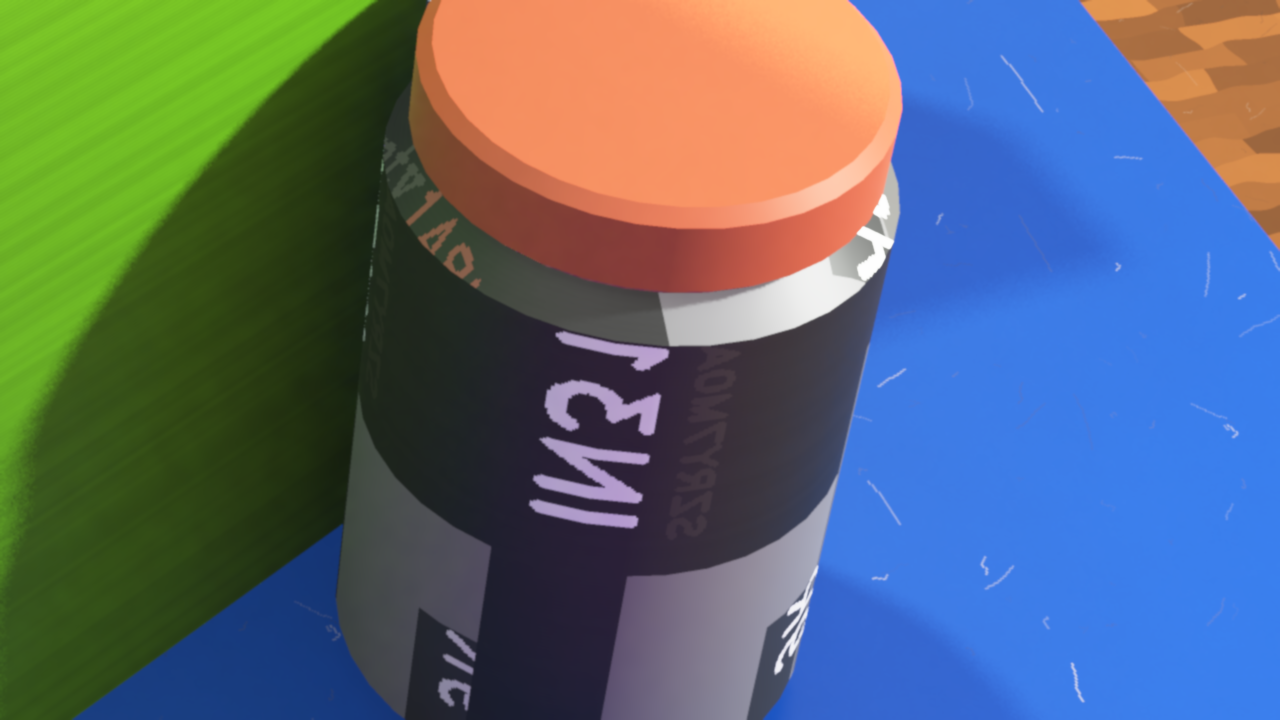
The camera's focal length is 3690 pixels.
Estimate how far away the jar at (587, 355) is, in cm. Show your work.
Actual span ≈ 7.0 cm
Endpoints: (364, 331), (859, 385)
Span in pixels = √((859 - 364)² + (385 - 331)²) = 498 px
Distance = focal length · actual span / span in pixels = 3690 · 7.0 / 498 = 51.9 cm
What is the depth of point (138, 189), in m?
0.491
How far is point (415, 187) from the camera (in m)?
0.503
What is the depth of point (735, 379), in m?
0.497
